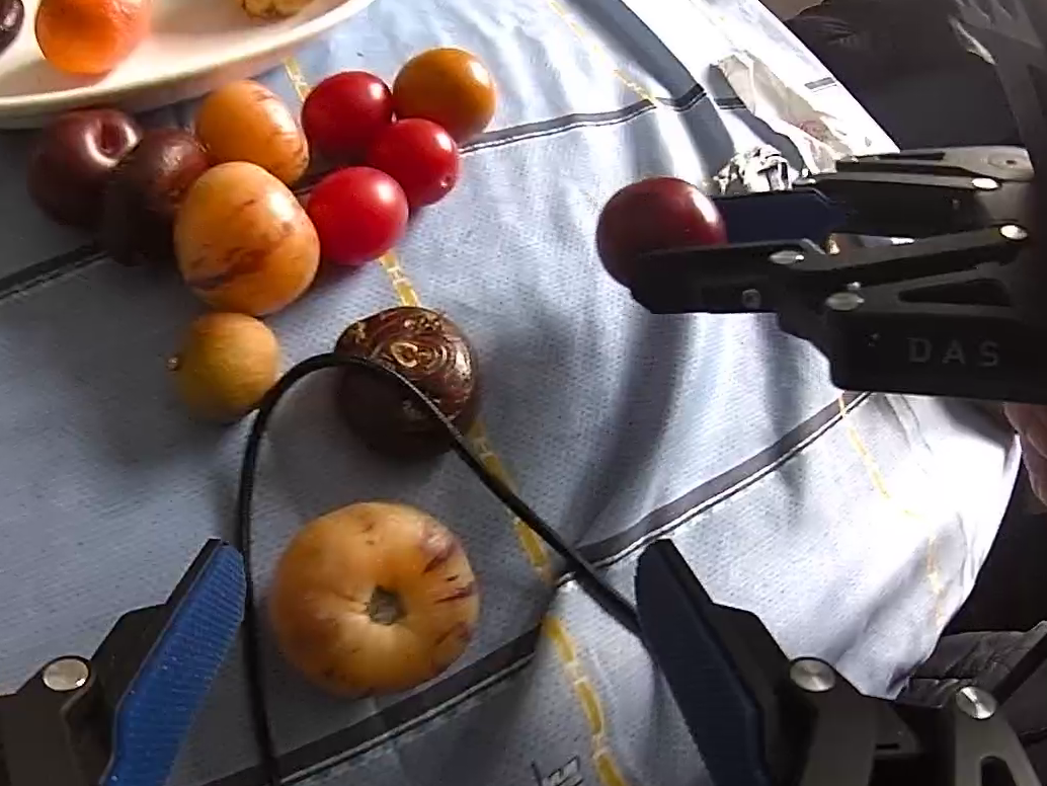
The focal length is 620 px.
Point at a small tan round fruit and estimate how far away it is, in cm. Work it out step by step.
Pixel: (226, 367)
Opposite edges: (203, 416), (250, 318)
Size in pixels = √((250 − 203)² + (416 − 318)²) = 109 px
Real size ≈ 2.8 cm
Depth = focal length × real size ÷ size in pixels = 620 × 2.8 ÷ 109 = 15.9 cm
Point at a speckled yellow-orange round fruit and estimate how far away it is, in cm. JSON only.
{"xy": [375, 597], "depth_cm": 12.8}
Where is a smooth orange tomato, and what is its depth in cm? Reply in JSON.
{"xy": [446, 93], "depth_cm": 19.8}
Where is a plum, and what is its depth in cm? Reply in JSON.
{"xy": [658, 227], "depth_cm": 16.4}
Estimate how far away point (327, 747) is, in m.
0.135
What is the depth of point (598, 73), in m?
0.272
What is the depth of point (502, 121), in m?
0.240
